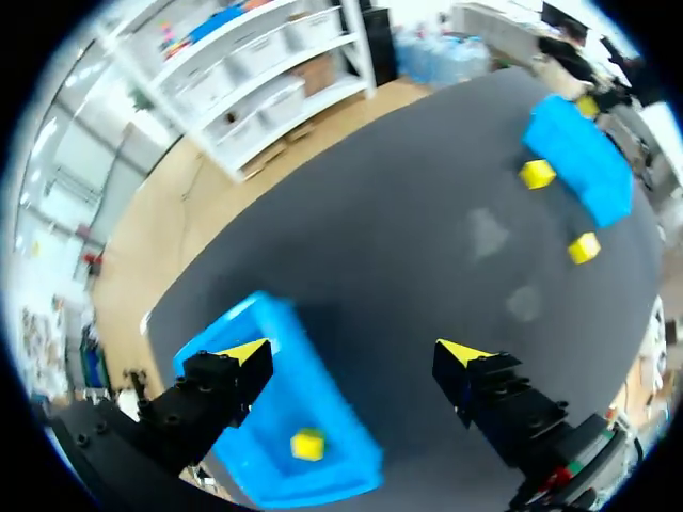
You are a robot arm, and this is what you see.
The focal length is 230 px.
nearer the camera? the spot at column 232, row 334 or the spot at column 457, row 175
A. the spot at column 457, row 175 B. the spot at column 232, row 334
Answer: B
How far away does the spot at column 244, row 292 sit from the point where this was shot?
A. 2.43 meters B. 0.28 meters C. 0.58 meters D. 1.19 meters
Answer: B
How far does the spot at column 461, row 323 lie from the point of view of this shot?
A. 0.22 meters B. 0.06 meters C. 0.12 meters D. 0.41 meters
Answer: A
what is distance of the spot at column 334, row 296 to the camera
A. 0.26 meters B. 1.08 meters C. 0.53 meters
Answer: A
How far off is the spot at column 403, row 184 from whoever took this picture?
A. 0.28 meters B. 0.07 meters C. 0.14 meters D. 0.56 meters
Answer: A
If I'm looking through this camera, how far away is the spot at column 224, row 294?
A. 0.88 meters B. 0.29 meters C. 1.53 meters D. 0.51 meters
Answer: B
